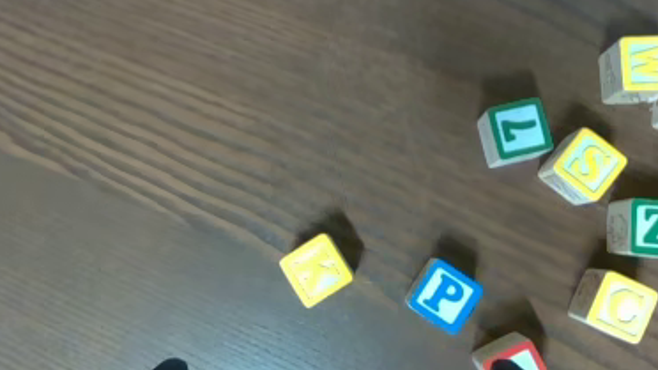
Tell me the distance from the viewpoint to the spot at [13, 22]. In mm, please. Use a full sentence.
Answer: In camera coordinates, the spot at [13, 22] has a depth of 371 mm.
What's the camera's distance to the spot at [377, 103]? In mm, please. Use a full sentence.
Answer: The range from the camera to the spot at [377, 103] is 350 mm.
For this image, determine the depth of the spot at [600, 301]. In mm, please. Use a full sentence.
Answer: In camera coordinates, the spot at [600, 301] has a depth of 299 mm.
